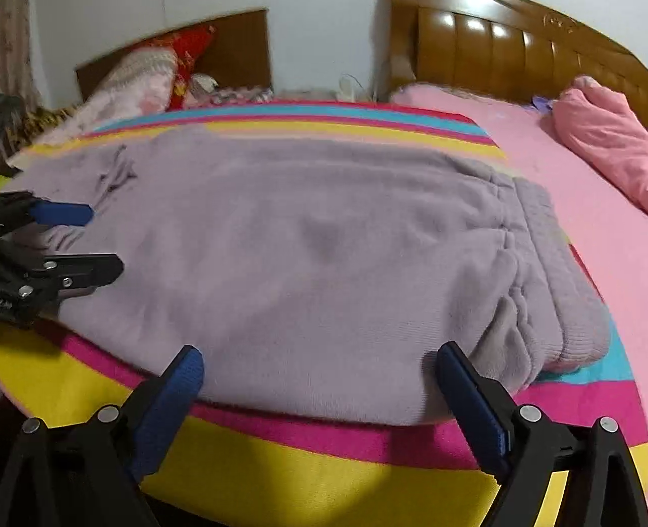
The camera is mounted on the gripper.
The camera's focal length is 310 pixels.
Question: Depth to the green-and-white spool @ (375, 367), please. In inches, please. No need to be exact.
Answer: green-and-white spool not found

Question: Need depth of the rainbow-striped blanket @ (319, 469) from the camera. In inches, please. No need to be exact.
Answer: 4 inches

